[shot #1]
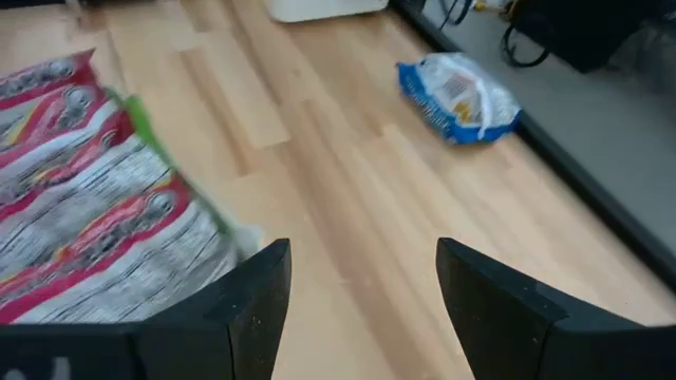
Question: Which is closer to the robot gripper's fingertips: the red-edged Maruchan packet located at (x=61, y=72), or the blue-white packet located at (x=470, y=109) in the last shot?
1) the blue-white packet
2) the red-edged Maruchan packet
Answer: 2)

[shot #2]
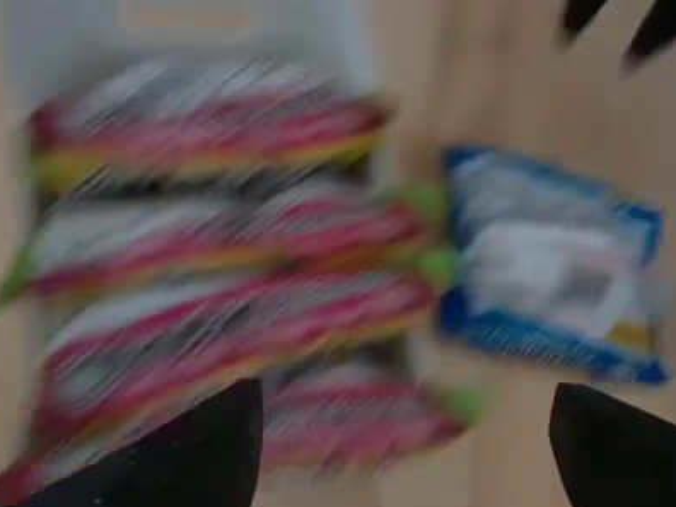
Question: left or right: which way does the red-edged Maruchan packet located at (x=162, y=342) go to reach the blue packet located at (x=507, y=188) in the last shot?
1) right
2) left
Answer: 1)

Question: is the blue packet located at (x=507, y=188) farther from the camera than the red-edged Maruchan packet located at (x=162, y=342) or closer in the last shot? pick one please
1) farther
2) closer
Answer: 1)

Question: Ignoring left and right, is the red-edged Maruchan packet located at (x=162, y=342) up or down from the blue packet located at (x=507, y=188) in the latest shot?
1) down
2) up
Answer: 1)

